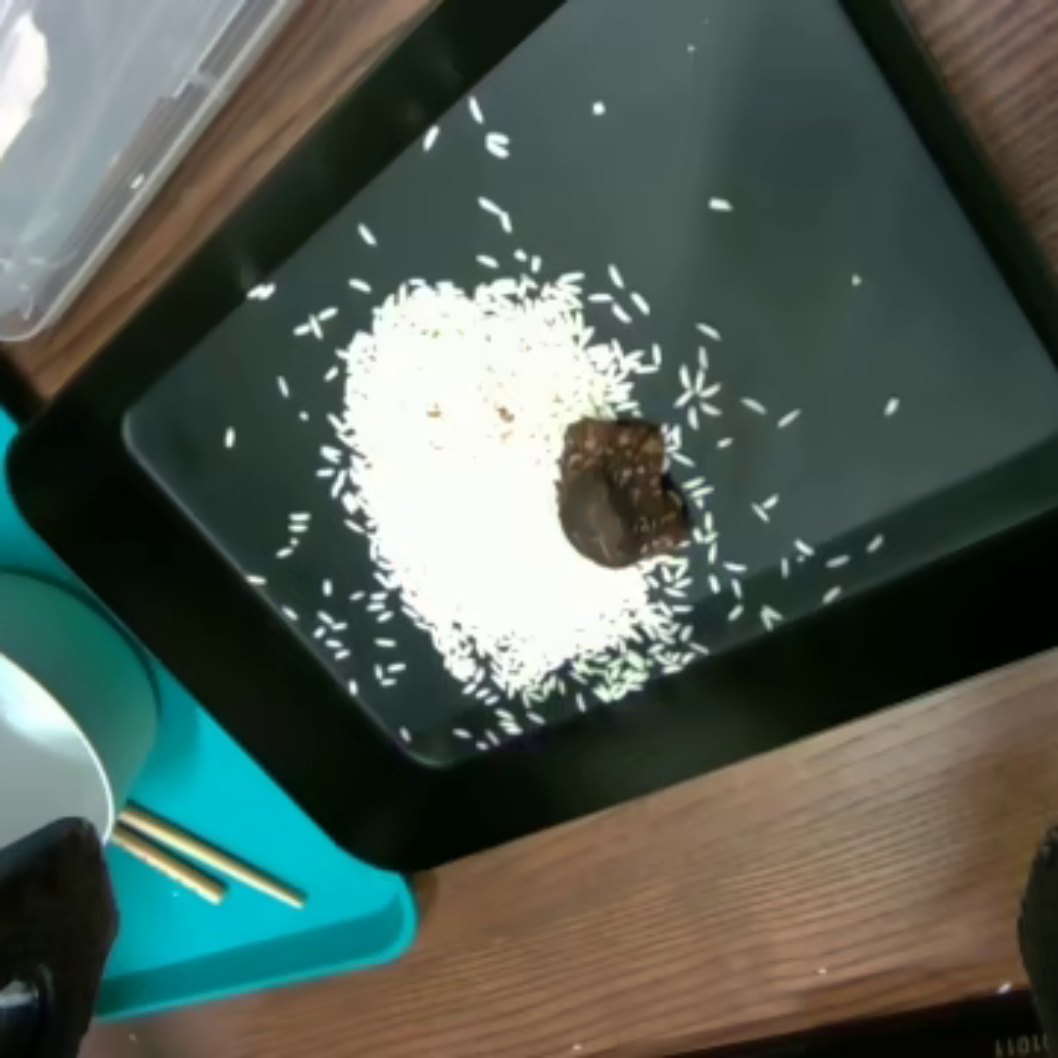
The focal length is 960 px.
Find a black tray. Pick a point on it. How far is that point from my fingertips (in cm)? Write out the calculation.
Where the fingertips would meet: at (559, 875), depth ≈ 9.5 cm
Black tray: at (1035, 530), depth ≈ 24.2 cm
Ahead = object depth - fingertip depth = 24.2 - 9.5 = 14.7 cm
Right of the fingertips ≈ 12.1 cm
Down from the fingertips ≈ -3.4 cm
Total distance = √(ahead² + right² + down²) = √(14.7² + 12.1² + (-3.4)²) = 19.3 cm
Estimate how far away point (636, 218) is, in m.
0.233
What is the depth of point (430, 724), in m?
0.344
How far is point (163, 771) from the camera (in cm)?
40.5
